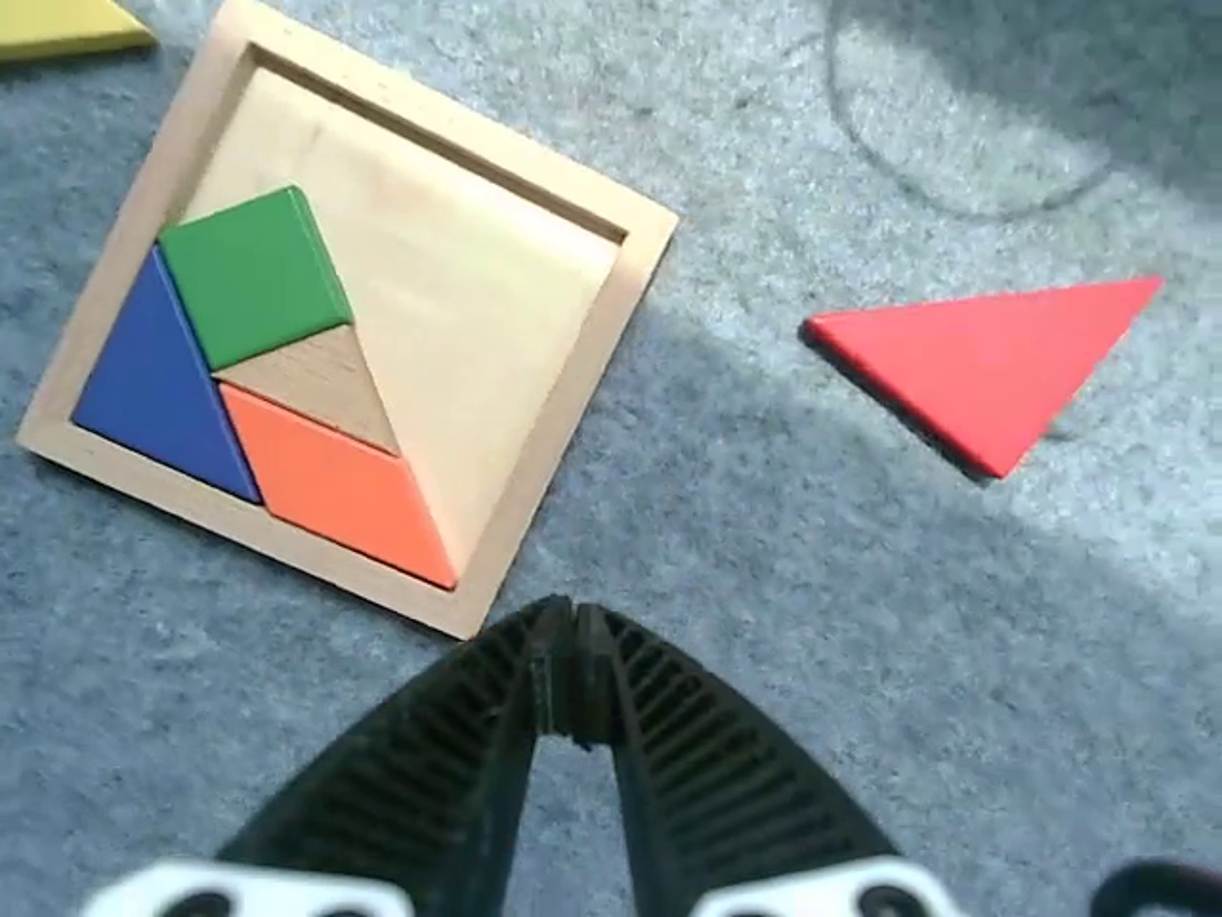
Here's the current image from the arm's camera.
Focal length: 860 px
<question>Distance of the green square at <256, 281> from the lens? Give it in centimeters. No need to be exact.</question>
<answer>21 centimeters.</answer>
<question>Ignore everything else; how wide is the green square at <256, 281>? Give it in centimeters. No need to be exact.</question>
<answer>4 centimeters.</answer>
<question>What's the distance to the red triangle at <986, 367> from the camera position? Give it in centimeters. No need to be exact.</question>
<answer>22 centimeters.</answer>
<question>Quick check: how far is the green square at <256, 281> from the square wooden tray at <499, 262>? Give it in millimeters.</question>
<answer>58 millimeters.</answer>
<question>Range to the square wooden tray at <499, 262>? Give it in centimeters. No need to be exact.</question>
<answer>22 centimeters.</answer>
